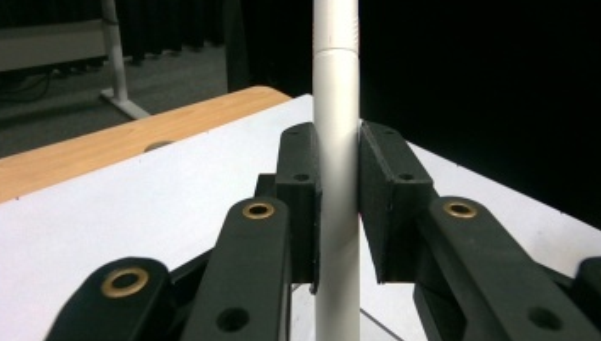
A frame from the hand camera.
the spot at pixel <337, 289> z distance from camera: 9.7 centimetres
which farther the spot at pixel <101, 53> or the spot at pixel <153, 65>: The spot at pixel <153, 65>
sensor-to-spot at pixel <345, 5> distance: 9.9 centimetres
